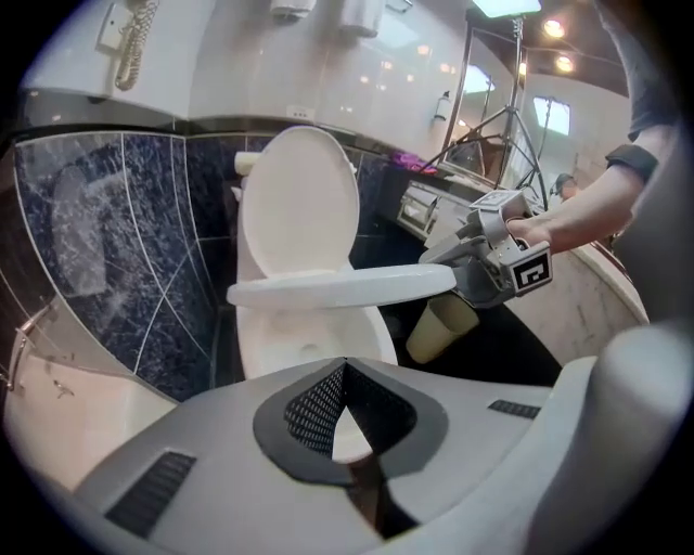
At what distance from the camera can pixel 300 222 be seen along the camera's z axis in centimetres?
47.2

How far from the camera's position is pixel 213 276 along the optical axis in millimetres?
683

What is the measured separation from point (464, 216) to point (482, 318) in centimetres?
54.8

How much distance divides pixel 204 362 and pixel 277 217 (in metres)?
0.624

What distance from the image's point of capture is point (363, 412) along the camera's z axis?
0.083 meters

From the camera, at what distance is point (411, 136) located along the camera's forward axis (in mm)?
615

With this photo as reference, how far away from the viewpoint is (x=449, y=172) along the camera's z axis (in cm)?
74.5

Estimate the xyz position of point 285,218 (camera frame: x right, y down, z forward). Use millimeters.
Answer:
(-170, -165, 448)

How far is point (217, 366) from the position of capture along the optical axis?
571 millimetres

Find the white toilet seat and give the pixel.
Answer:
(342, 287)

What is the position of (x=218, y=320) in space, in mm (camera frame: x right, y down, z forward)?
(-673, 244, 735)

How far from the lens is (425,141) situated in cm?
65.2

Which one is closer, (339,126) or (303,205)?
(303,205)

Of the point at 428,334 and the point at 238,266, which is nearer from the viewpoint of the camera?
the point at 238,266

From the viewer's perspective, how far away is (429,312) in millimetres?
666

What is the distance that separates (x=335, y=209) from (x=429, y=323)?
0.612m

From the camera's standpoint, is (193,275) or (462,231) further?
(193,275)

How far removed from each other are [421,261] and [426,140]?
0.835 meters
